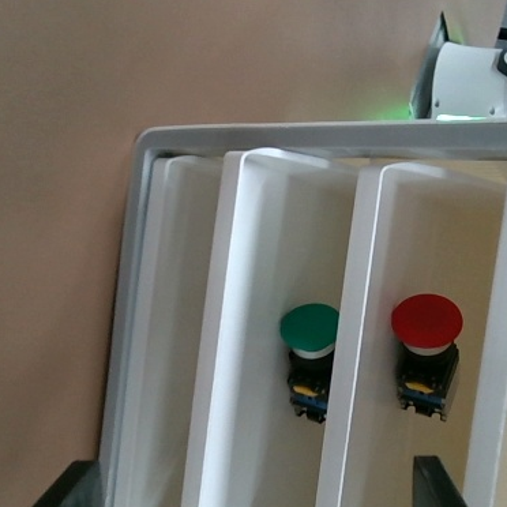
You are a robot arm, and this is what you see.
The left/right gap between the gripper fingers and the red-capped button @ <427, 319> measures 8.4 cm right.
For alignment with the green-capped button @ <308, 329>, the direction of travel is right.
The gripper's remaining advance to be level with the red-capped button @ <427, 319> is 12.8 cm.
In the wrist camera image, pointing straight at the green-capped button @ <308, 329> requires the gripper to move up.
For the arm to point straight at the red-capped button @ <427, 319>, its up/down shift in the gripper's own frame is 2.4 cm up.
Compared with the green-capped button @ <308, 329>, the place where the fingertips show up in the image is lower.
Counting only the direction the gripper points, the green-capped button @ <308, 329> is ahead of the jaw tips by 15.3 cm.
